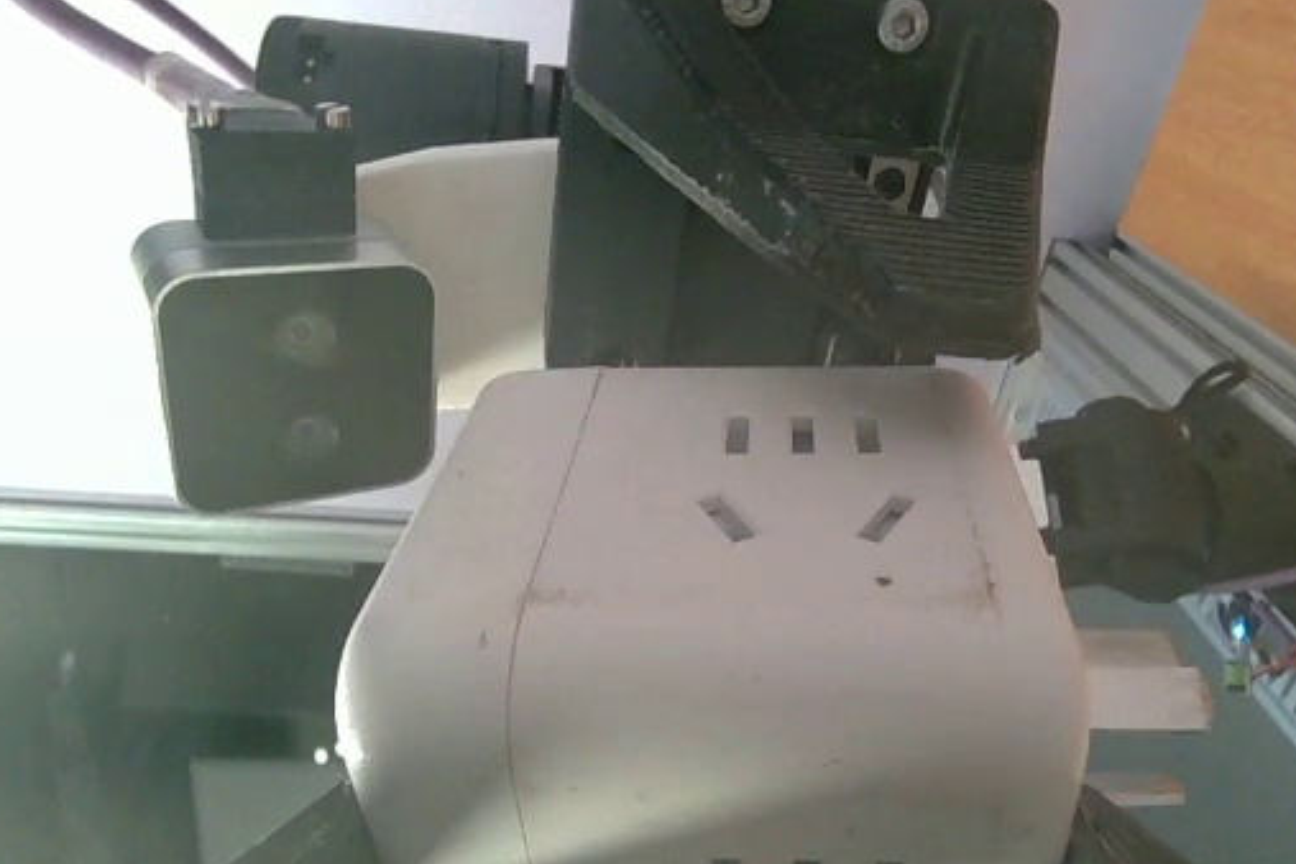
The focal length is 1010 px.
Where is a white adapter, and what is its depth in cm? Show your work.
Position in the image: (711, 704)
Endpoints: (341, 727), (1085, 727)
Size in the image = 1085 − 341 = 744 px
True size ≈ 5.7 cm
Depth = focal length × true size / size in the image = 1010 × 5.7 / 744 = 7.7 cm
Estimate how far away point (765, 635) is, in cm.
7.6
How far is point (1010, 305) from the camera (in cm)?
9.7
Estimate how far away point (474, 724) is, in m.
0.08
